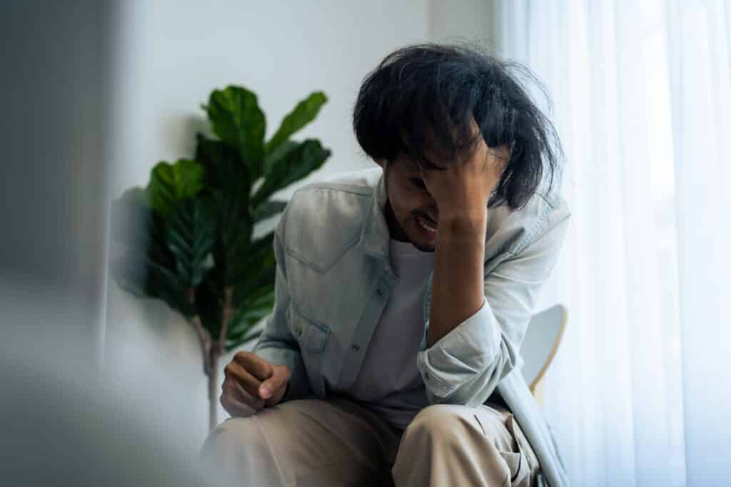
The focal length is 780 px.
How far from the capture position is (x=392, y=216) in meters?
1.09

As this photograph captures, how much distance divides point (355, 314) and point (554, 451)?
31cm

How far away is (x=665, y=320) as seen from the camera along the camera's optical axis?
2182 mm

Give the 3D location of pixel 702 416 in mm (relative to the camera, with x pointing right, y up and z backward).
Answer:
(888, -457, -2055)

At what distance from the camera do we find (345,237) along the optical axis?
3.62 feet

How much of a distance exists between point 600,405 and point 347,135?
1.42m

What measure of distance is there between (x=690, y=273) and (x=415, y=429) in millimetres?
1522

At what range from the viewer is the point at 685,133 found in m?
2.13

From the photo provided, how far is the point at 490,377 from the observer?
926 mm

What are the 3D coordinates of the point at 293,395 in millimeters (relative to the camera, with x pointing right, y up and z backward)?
(-101, -211, -1083)

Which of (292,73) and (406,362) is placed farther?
(292,73)

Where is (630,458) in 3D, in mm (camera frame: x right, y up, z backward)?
(777, -631, -2285)

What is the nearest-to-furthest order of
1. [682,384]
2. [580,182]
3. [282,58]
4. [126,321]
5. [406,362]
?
1. [126,321]
2. [406,362]
3. [682,384]
4. [580,182]
5. [282,58]

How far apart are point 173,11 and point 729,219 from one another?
1.87 meters

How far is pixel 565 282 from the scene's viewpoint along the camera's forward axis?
254 cm

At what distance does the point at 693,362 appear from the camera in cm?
208

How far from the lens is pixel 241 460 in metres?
0.46

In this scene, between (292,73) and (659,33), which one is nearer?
(659,33)

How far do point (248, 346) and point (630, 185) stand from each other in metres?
1.42

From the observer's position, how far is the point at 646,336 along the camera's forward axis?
2248 millimetres

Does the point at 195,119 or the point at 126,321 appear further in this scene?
the point at 195,119

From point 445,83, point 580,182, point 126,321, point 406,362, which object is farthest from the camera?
point 580,182

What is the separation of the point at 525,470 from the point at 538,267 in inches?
11.1
